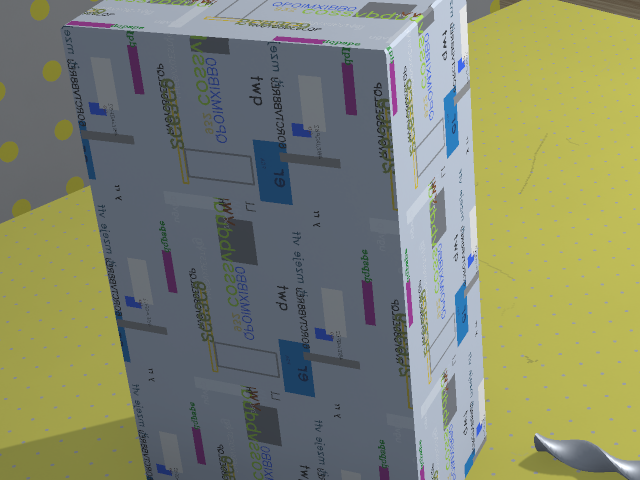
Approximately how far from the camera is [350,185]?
371 mm

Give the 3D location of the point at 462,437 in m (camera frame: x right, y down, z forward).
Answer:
(0.045, 0.062, 0.445)

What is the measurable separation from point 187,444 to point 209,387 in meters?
0.03

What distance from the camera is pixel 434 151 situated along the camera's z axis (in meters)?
0.39

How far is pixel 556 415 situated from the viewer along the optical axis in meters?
0.48

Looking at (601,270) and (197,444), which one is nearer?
(197,444)

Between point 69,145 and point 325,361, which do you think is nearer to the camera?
point 325,361

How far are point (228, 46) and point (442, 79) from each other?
0.201 feet

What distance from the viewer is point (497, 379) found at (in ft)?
1.64

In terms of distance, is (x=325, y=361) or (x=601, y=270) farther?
(x=601, y=270)

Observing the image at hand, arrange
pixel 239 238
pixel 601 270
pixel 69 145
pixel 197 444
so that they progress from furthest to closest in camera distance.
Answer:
pixel 69 145 > pixel 601 270 > pixel 197 444 > pixel 239 238

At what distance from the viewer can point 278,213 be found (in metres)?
0.39

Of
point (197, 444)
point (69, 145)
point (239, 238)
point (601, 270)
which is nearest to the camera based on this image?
point (239, 238)

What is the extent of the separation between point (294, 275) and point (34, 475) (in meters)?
0.14

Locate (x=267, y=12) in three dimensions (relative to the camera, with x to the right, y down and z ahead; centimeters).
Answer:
(-1.4, -6.1, 38.1)

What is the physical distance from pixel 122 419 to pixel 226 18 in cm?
17.9

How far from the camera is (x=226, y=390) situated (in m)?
0.43

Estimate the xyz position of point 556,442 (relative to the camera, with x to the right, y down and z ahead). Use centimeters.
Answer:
(7.6, 6.5, 45.5)

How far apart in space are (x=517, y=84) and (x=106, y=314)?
274 mm

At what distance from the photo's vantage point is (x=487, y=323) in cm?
53.4

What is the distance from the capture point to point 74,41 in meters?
0.39

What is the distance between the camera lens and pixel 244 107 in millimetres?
374

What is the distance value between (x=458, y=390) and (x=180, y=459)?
9.2 centimetres
